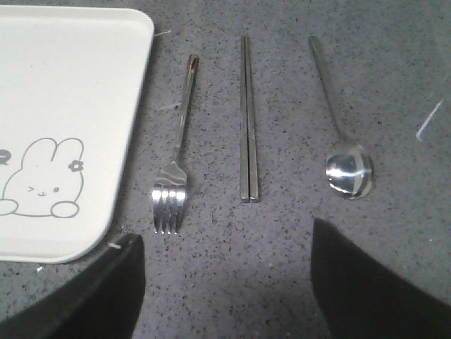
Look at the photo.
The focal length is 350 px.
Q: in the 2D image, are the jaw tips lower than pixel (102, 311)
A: No.
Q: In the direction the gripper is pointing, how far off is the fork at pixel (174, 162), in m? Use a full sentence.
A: The fingertips would draw even with the fork at pixel (174, 162) after a forward move of 0.165 metres.
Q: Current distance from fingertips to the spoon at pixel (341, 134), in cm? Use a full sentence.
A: The spoon at pixel (341, 134) sits 21.0 centimetres from the gripper's fingertips.
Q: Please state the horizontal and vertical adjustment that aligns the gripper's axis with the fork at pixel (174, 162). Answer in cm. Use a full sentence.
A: To line the gripper up with the fork at pixel (174, 162) in its own frame, it should move 4.4 centimetres to the left and 2.8 centimetres down.
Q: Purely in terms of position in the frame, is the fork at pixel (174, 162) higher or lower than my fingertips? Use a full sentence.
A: In the frame, the fork at pixel (174, 162) appears higher than the fingertips.
